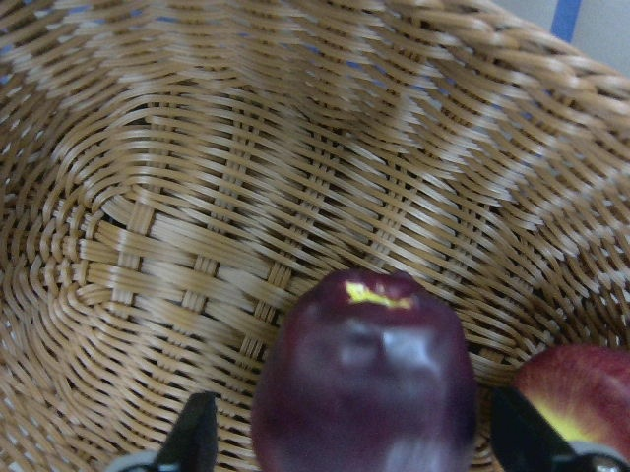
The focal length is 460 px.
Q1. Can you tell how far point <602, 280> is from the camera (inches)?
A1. 7.5in.

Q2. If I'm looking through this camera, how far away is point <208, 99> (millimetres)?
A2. 186mm.

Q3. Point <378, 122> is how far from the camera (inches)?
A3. 7.1in.

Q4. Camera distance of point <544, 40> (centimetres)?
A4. 13.6cm.

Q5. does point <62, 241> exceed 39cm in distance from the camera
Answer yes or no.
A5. No.

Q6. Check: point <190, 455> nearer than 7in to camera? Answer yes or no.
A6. Yes.

